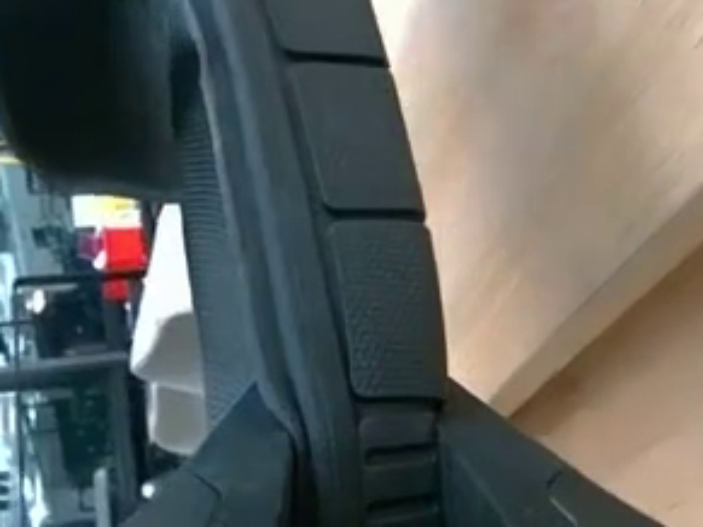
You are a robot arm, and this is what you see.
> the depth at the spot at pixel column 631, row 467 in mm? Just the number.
216
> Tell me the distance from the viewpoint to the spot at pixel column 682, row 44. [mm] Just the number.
124
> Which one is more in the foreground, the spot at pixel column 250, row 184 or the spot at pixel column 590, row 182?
spot at pixel column 250, row 184
